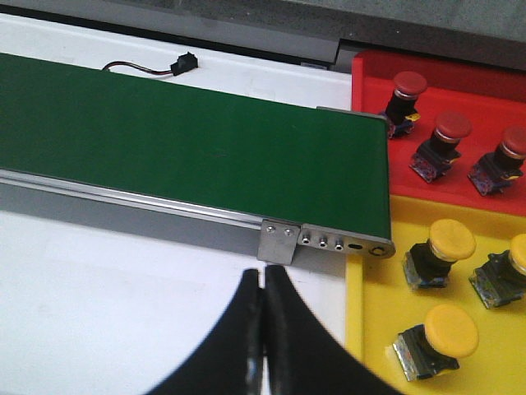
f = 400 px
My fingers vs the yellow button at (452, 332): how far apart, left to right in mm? The left/right gap between the gripper fingers and the yellow button at (452, 332) measures 131 mm right.
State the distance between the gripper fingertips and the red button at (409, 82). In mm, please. Measured at the fingertips, my distance to the red button at (409, 82) is 410 mm.
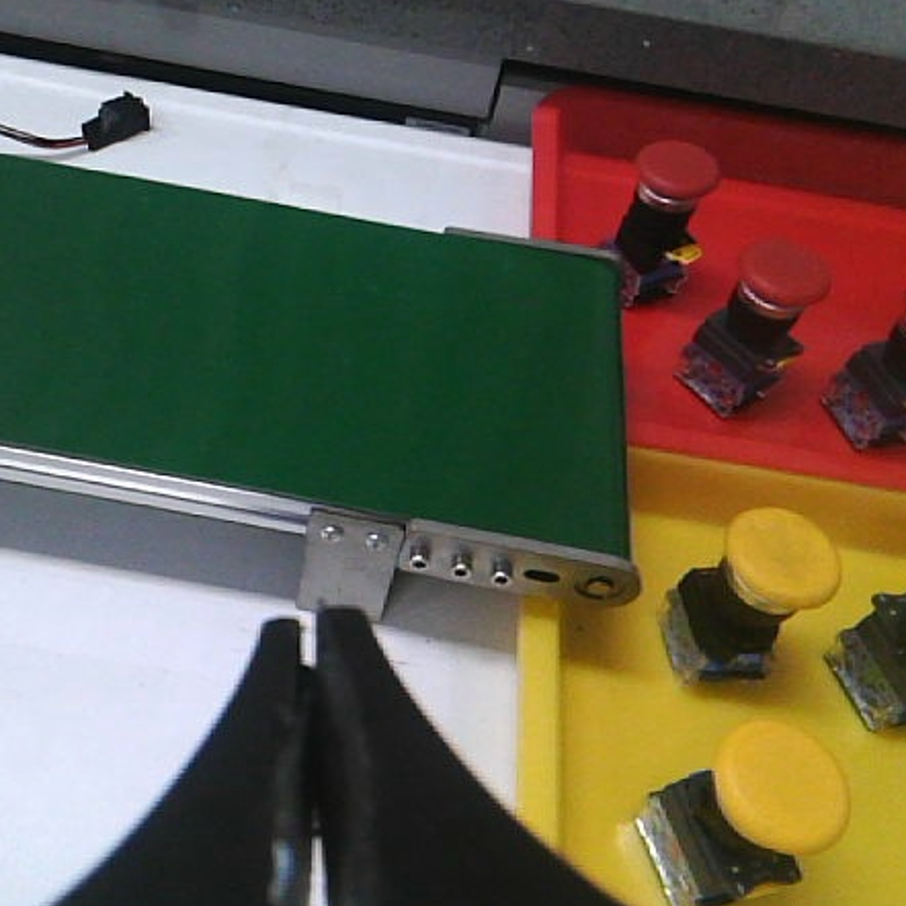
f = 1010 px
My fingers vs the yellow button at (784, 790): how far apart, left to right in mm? The left/right gap between the gripper fingers and the yellow button at (784, 790) measures 131 mm right.
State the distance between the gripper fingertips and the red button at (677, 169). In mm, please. Measured at the fingertips, my distance to the red button at (677, 169) is 410 mm.
